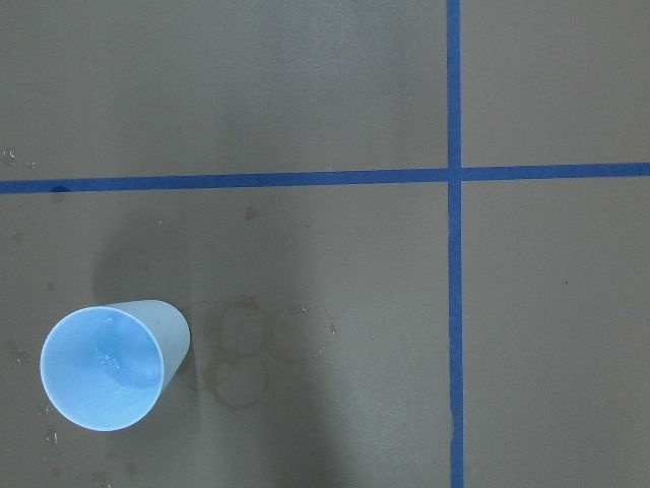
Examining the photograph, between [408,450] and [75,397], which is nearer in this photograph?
[75,397]

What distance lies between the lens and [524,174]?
0.355 m

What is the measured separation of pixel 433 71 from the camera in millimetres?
352

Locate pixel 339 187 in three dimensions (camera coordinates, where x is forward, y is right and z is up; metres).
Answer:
(0.359, 0.011, 0.042)

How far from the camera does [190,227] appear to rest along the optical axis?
14.32 inches

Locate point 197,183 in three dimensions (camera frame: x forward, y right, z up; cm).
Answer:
(36.2, -9.9, 4.5)

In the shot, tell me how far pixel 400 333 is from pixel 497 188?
0.437 feet

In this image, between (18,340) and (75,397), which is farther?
(18,340)

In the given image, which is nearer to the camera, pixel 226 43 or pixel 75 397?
pixel 75 397

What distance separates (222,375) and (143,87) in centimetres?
23.1

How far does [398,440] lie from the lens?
1.207 feet

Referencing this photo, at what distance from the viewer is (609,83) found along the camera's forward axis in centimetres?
34.9

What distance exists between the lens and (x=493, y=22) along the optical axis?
34.9 cm

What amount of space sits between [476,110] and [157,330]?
276 mm

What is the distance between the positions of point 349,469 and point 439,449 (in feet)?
0.236

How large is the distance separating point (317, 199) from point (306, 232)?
26 millimetres

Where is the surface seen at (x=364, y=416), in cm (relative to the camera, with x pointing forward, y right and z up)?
(36.8, 3.1, -13.6)

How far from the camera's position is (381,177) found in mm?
358

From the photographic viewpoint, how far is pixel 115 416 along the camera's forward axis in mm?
300

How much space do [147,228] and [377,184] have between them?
18.1cm

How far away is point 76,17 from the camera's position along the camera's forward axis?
35.9cm
